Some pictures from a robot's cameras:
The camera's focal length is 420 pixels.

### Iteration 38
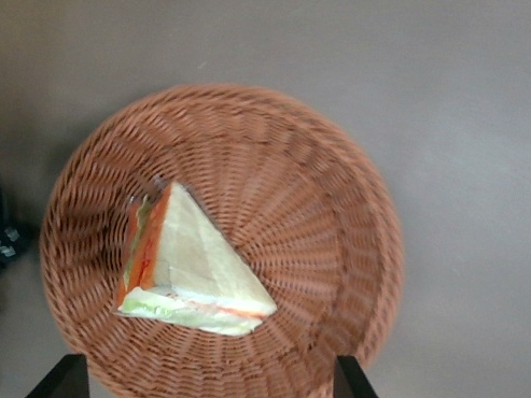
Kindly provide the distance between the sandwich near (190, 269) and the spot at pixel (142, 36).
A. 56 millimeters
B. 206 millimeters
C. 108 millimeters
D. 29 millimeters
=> B
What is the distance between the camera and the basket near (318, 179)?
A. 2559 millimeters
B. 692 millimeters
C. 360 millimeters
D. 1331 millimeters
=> C

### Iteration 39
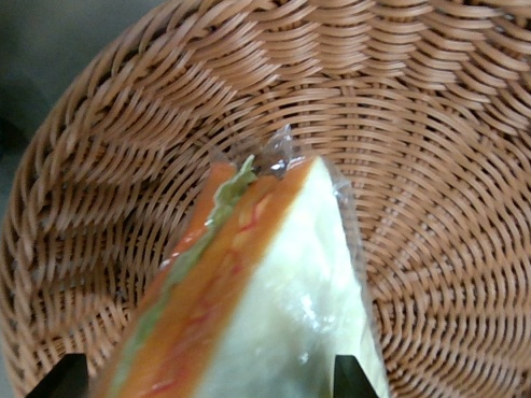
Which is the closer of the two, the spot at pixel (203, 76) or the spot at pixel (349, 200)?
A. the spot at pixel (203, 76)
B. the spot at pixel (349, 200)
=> A
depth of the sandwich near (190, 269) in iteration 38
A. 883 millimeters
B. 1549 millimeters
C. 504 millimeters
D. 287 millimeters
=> D
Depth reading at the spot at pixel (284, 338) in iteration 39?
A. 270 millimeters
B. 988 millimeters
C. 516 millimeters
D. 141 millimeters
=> D
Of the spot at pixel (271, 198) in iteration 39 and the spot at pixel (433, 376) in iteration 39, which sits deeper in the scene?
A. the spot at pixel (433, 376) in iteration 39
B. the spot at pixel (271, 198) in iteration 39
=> A
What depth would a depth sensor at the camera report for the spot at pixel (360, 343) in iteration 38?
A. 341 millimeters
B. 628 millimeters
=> A
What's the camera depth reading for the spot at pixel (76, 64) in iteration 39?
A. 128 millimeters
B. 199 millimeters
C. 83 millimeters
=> B
